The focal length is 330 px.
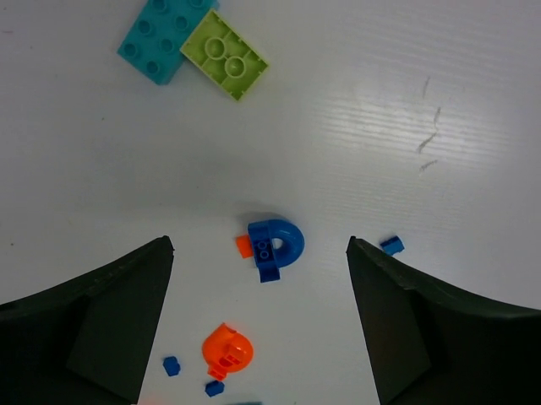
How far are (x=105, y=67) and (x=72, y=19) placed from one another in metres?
0.03

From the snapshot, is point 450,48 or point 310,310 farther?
point 310,310

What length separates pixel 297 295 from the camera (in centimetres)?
28.5

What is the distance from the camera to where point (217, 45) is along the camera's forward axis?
0.20 m

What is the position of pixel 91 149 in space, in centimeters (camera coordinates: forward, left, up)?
(24.2, 13.4, 3.9)

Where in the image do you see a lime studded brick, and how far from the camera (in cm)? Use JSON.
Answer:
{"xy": [226, 55], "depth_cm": 20.4}

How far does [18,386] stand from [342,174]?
0.22 meters

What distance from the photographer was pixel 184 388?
322 mm

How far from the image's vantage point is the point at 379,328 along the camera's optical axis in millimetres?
107

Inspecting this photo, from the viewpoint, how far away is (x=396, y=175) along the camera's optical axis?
249mm

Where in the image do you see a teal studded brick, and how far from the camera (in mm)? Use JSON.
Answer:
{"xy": [160, 36], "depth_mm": 201}

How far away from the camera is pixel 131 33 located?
0.656 feet

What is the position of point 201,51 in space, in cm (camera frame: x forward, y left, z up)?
(20.3, 4.4, 9.3)

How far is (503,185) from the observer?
251mm

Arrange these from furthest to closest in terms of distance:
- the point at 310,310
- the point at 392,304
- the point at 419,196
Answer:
the point at 310,310 → the point at 419,196 → the point at 392,304

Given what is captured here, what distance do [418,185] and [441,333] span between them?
0.20m

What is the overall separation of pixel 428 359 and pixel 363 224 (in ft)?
0.64

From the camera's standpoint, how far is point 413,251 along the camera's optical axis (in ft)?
0.89

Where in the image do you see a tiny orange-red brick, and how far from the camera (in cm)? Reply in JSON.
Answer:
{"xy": [244, 246], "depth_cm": 26.3}

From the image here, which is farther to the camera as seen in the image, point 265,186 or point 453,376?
point 265,186
